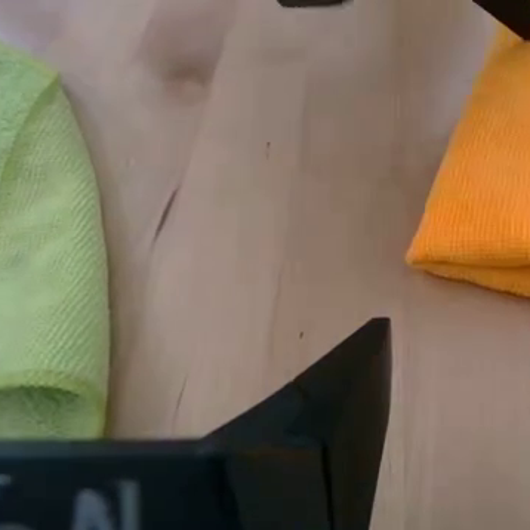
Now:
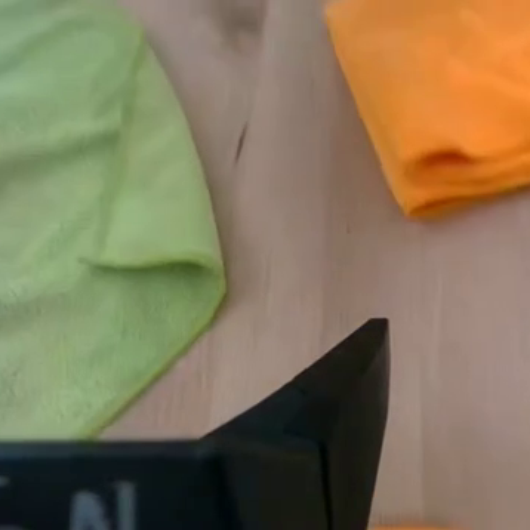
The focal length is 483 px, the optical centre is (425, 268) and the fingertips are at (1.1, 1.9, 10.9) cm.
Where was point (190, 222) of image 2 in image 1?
[69, 330]
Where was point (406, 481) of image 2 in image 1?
out of view
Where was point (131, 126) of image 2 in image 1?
[11, 188]
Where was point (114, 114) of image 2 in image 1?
out of view
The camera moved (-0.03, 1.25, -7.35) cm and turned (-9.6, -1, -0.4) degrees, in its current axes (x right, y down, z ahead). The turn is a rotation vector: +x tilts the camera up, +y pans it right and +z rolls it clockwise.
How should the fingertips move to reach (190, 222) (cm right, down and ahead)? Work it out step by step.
Same point in image 1: (69, 330)
Lens distortion: small
Corrected for the turn = (69, 330) rotated by (9.6, 1, 0.4) degrees = (84, 246)
Shift in x = 84 − 190 = -106 px
Pixels from centre = 84 − 425 = -341 px
Depth = (focal length × move right − pixels from centre × move ahead) / shift = (483 × (-0.03) − (-341) × (-7.35)) / (-106) = (-14.49 − 2506.35) / (-106) = -2520.84 / (-106) = 23.8 cm
Right of the camera = (x − centre x) × depth / focal length = (190 − 425) × 23.8 / 483 = -11.6 cm
Down from the camera = (y − centre y) × depth / focal length = (222 − 268) × 23.8 / 483 = -2.3 cm
From the fingertips = (right, down, depth) − fingertips = (-11.6, -2.3, 23.8) − (1.1, 1.9, 10.9) = (-12.7, -4.2, 12.9) cm
If I closed now, would that point be between the fingertips? no
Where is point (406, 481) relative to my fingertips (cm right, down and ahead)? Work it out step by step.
Same point in image 1: out of view, so can't triangulate
Depth by eye ≈ 20.0 cm
Right of the camera = (x − centre x) × depth / focal length = (406 − 425) × 20.0 / 483 = -0.8 cm
Down from the camera = (y − centre y) × depth / focal length = (481 − 268) × 20.0 / 483 = 8.8 cm
From the fingertips = (right, down, depth) − fingertips = (-0.8, 8.8, 20.0) − (1.1, 1.9, 10.9) = (-1.9, 6.9, 9.1) cm
If I closed now, would that point be between the fingertips? no
